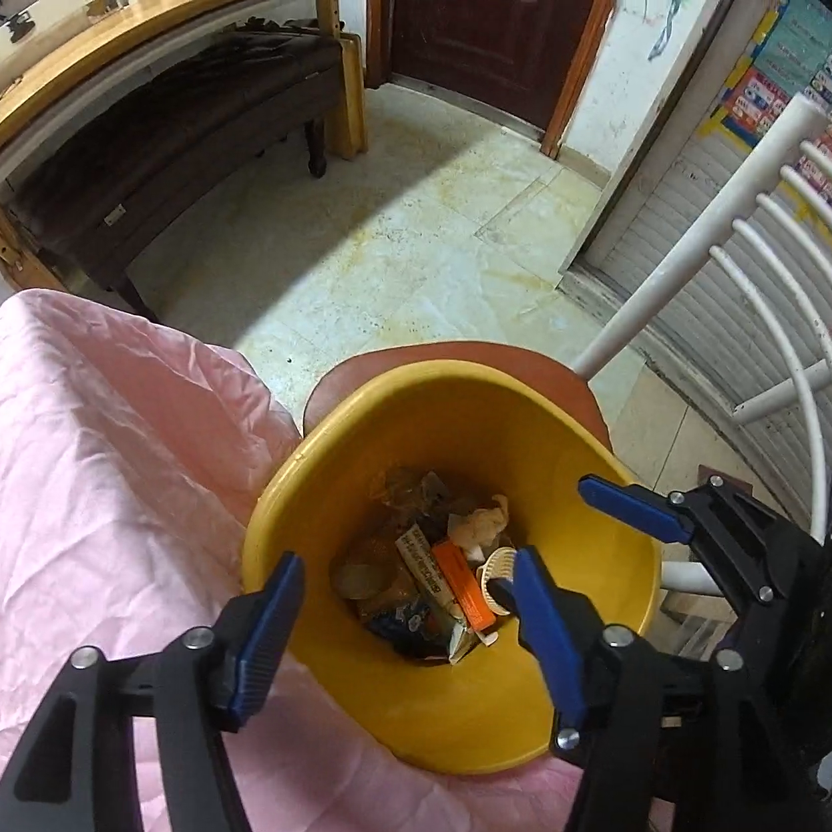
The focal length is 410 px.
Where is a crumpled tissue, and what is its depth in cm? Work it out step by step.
Position in the image: (480, 523)
Edge pixels: (454, 544), (509, 520)
Apparent span = √((509 − 454)² + (544 − 520)²) = 60 px
Physical span ≈ 5.7 cm
Depth = focal length × physical span / apparent span = 410 × 5.7 / 60 = 39.0 cm
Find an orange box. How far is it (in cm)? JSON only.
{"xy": [463, 586], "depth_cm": 36.9}
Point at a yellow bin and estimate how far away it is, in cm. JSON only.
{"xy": [537, 720], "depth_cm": 21.4}
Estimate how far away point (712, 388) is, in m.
0.855
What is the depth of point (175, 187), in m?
0.621
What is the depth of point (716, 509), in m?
0.148
